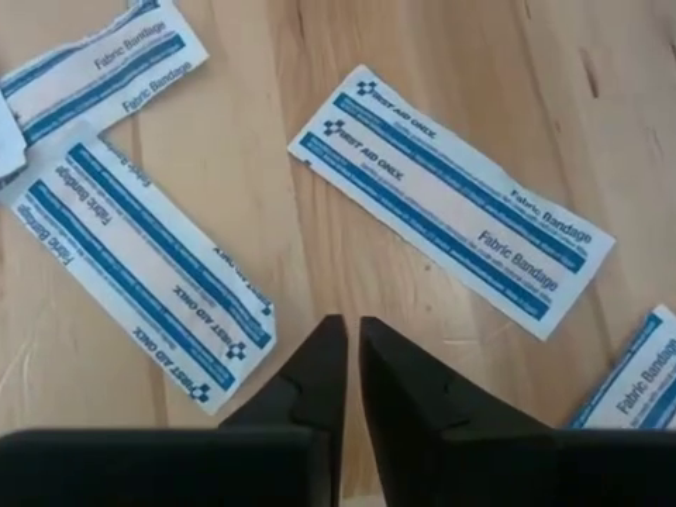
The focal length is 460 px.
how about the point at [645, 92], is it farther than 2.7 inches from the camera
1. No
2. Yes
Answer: 2
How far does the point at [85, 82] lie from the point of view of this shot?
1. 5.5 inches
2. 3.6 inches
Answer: 1
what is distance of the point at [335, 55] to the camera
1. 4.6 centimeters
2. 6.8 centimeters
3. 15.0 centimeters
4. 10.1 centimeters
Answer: 3
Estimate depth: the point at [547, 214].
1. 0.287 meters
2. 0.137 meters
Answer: 2
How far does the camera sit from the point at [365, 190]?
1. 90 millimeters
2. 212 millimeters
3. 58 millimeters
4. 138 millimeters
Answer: 4
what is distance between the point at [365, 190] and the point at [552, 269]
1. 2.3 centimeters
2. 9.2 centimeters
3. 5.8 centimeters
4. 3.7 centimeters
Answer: 3
